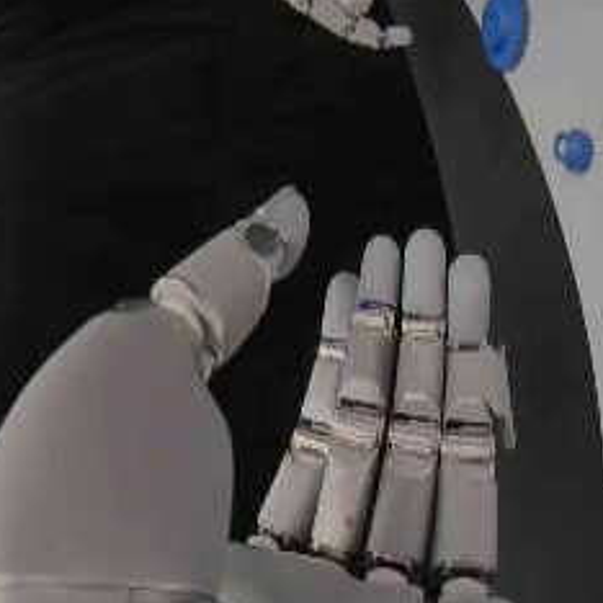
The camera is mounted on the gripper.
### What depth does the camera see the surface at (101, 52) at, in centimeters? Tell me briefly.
About 112.8 cm from the camera.

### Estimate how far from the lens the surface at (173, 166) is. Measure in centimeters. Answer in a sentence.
That's 88.7 cm.

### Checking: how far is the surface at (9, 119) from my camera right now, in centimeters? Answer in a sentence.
Its depth is about 99.5 cm.

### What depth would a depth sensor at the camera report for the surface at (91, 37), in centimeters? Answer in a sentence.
Its depth is about 118.1 cm.

